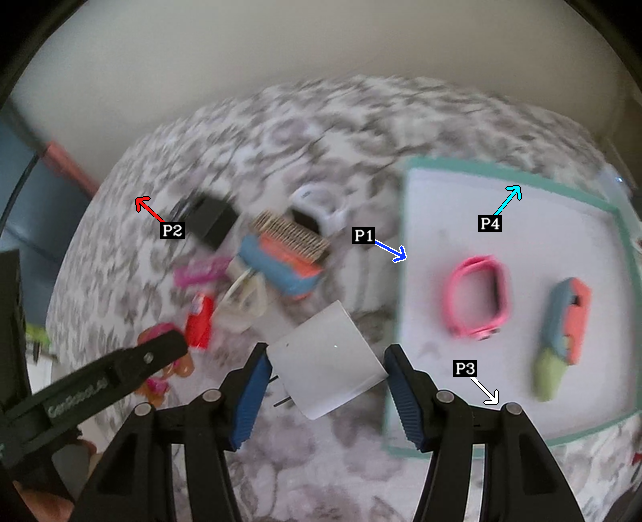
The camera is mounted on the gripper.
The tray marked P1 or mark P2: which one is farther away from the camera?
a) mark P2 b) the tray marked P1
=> a)
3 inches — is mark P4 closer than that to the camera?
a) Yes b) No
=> b)
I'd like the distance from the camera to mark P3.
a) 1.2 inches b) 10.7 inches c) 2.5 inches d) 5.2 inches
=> d)
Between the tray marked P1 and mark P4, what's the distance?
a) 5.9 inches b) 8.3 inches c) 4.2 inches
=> a)
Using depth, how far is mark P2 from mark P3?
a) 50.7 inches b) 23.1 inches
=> b)
